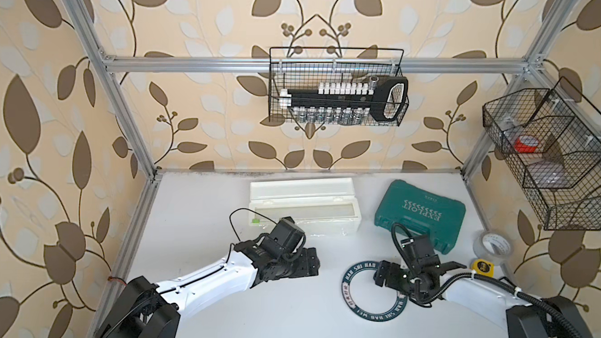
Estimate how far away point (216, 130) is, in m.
1.12
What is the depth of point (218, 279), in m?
0.54
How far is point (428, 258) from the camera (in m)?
0.73
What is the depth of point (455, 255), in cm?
100.7
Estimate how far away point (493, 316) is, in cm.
53.1
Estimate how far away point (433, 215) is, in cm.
103.5
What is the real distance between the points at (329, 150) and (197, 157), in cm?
48.0
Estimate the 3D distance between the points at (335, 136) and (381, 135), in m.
0.15
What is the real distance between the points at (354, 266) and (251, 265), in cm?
46.3
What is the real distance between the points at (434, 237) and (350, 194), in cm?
27.9
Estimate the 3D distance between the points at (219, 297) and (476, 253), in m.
0.82
